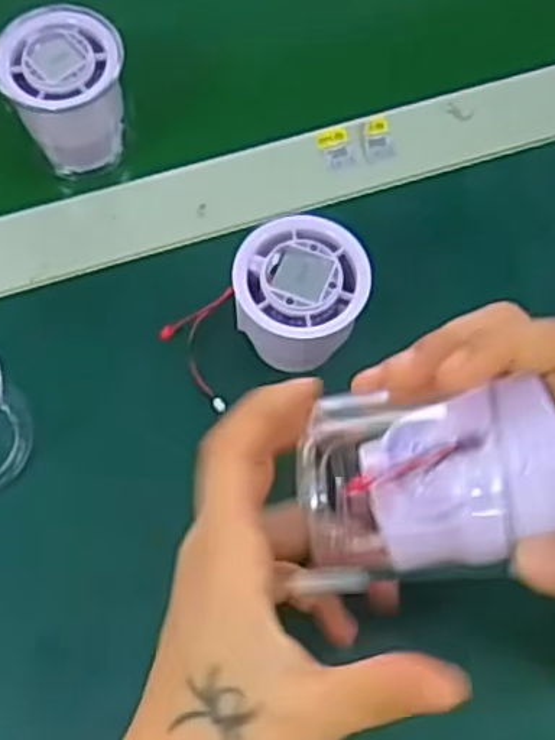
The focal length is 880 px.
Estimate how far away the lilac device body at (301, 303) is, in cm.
36.4
